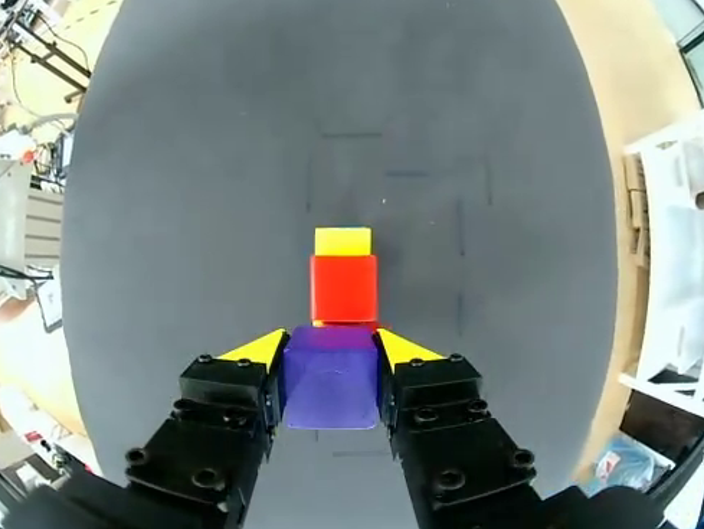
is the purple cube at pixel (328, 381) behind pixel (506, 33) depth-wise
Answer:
Nope.
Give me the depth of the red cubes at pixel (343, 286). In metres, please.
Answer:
About 0.136 m.
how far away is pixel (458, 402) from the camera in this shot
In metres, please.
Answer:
About 0.078 m.
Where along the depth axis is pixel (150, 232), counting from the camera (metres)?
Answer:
About 0.253 m.
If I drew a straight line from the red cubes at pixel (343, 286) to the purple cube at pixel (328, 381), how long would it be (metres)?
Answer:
About 0.047 m.
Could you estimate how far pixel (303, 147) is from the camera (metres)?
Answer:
About 0.250 m.
